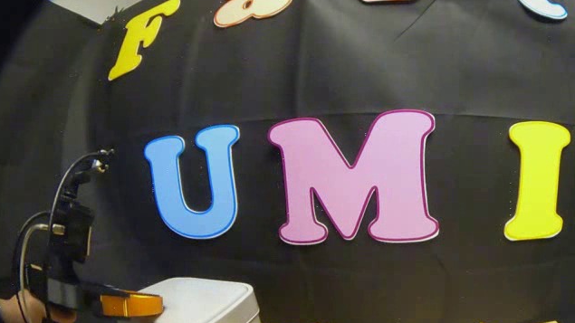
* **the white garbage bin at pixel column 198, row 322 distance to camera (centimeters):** 32
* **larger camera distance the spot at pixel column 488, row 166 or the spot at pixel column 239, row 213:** spot at pixel column 239, row 213
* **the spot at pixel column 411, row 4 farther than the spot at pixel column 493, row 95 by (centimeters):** 8
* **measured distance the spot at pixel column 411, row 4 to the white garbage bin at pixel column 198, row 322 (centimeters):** 84
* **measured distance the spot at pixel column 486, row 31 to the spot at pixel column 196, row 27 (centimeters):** 78
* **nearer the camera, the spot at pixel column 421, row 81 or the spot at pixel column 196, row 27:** spot at pixel column 421, row 81
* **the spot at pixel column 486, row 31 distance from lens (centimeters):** 51
